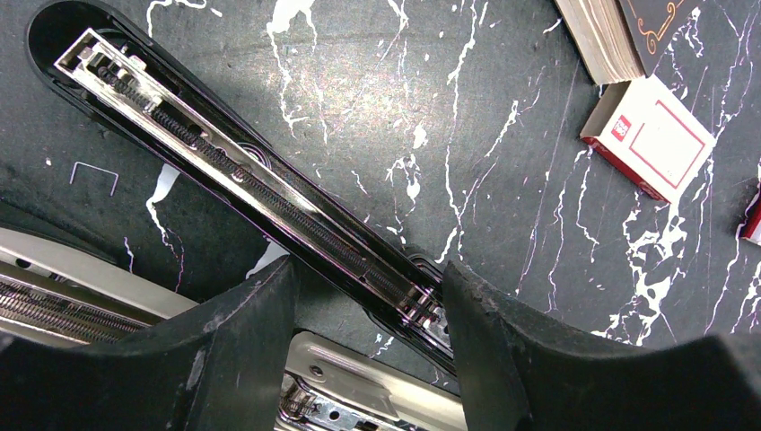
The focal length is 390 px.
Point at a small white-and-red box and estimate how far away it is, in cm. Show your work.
Position in the image: (642, 130)
Opposite edges: (621, 170), (679, 99)
Apparent size = sqrt((679 - 621)^2 + (170 - 99)^2) = 92 px
Actual size ≈ 4.2 cm
Depth = focal length * actual size / apparent size = 390 * 4.2 / 92 = 17.8 cm
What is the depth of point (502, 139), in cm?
17.1
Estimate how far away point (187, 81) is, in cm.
12.3
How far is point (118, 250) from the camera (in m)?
0.136
